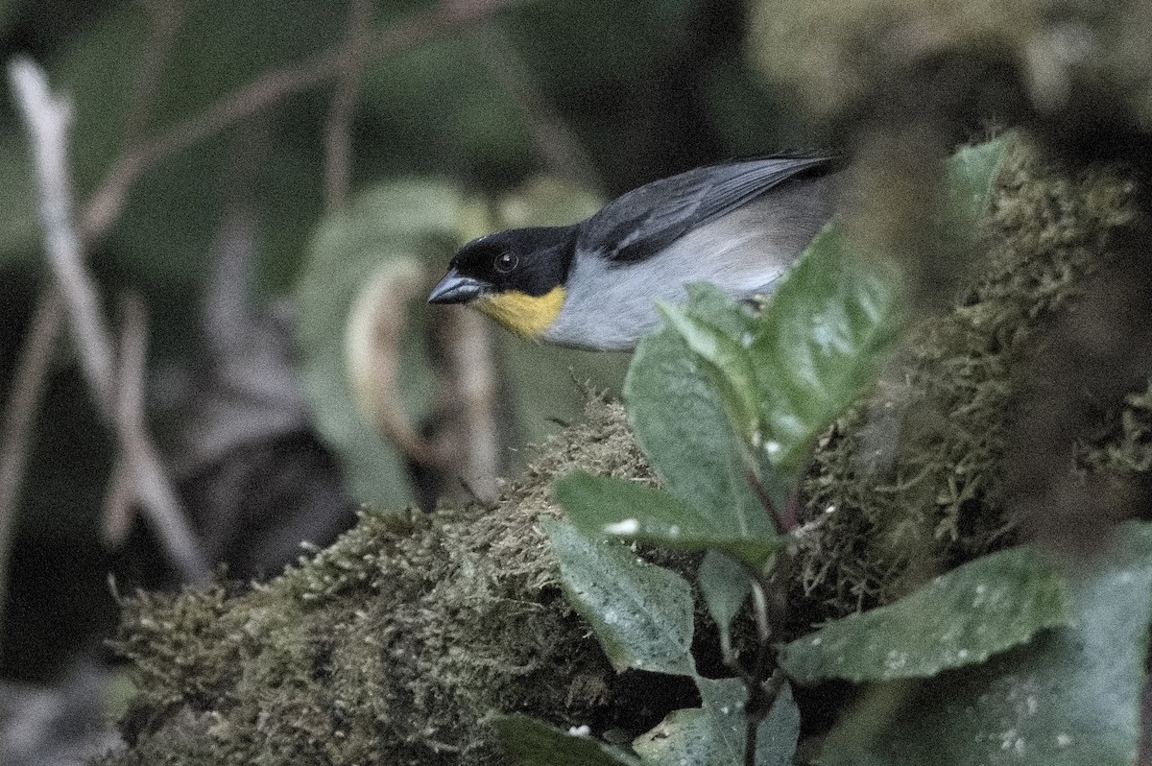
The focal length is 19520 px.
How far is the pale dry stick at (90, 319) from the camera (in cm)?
505.2
